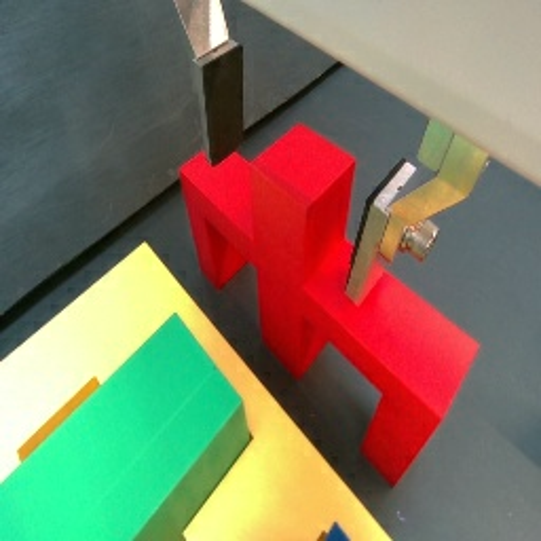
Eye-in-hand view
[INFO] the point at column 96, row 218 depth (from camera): 24 cm
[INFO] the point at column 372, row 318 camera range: 13 cm
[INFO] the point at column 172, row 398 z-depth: 10 cm
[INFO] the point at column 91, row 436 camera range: 10 cm
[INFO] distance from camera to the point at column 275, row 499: 11 cm
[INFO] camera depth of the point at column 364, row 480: 16 cm
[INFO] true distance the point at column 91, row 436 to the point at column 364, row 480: 13 cm
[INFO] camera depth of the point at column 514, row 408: 18 cm
